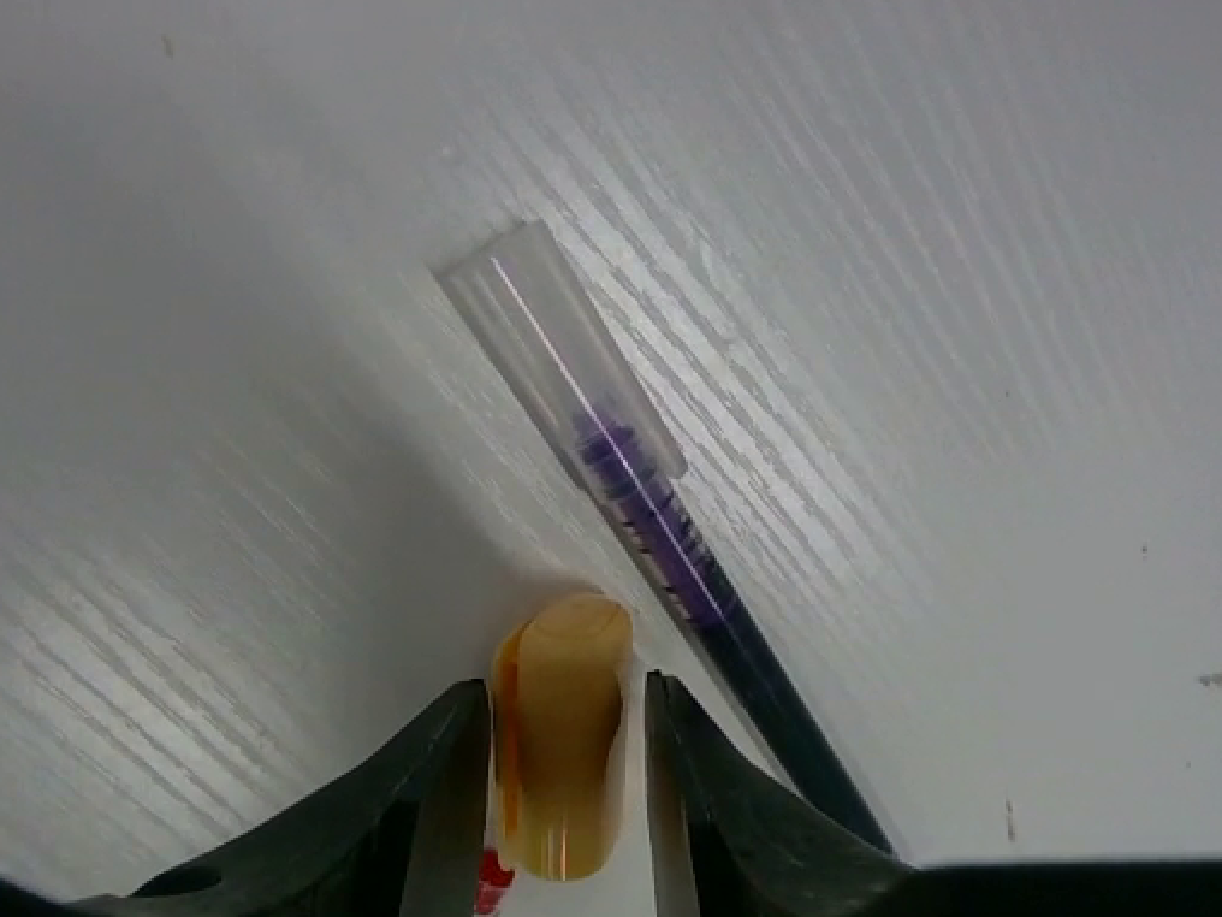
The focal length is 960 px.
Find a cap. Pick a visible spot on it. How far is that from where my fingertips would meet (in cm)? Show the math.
Where the fingertips would meet: pixel (565, 696), depth ≈ 14.9 cm
Cap: pixel (515, 290), depth ≈ 12.8 cm
Forward = object depth − fingertip depth = 12.8 − 14.9 = -2.1 cm
Right of the fingertips ≈ -0.6 cm
Down from the fingertips ≈ -5.7 cm
Straight-line distance = √(forward² + right² + down²) = √((-2.1)² + (-0.6)² + (-5.7)²) = 6.1 cm
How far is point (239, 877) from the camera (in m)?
0.073
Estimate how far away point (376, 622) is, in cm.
14.0
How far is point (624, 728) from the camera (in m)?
0.141
